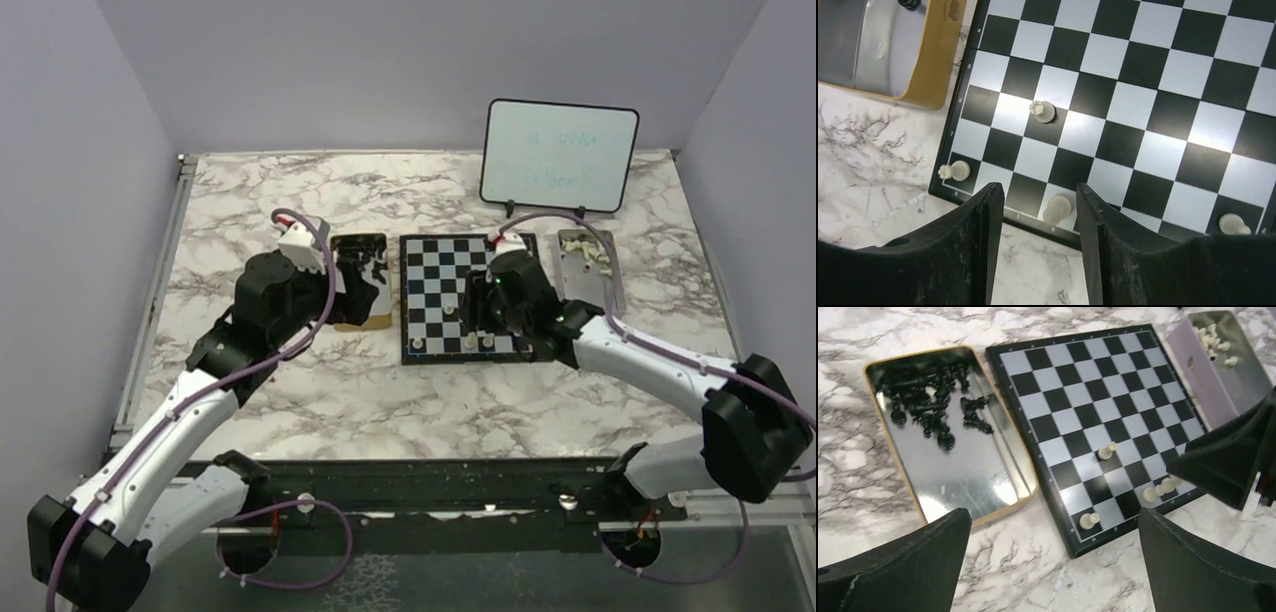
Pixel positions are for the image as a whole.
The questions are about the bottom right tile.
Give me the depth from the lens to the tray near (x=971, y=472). The tray near (x=971, y=472) sits about 13.8 inches away.
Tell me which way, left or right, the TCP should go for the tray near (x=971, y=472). From what I can see, left.
